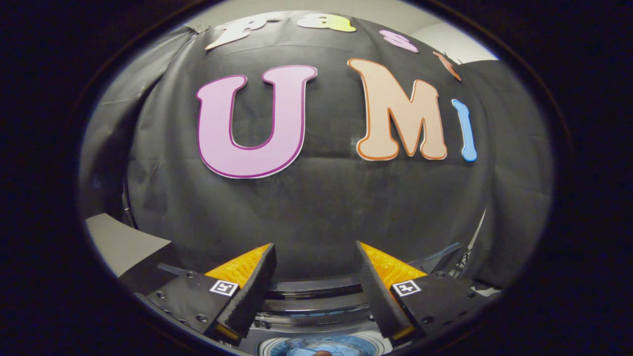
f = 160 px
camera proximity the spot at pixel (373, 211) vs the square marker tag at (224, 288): The square marker tag at (224, 288)
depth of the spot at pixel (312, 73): 11.2in
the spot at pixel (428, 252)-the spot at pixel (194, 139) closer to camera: The spot at pixel (194, 139)
